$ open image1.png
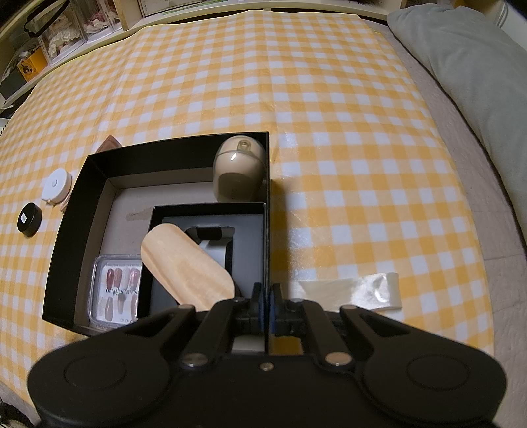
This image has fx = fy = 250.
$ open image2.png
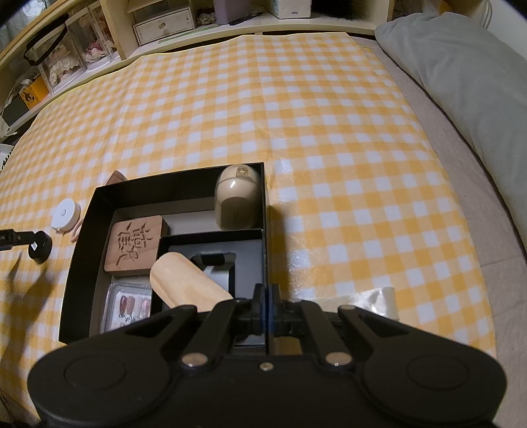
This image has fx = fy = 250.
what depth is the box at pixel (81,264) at 0.213 m.
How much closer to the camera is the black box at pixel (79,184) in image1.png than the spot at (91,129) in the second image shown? 0.204 m.
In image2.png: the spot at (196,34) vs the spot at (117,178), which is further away The spot at (196,34).
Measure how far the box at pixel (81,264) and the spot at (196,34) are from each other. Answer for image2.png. 0.635 m.
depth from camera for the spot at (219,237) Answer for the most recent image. 0.254 m.
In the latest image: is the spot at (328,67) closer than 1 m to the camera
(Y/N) Y.
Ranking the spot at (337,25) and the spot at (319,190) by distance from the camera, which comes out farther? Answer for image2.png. The spot at (337,25).
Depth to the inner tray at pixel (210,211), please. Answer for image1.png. 0.215 m.
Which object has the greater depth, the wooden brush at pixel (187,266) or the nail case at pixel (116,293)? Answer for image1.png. The nail case.
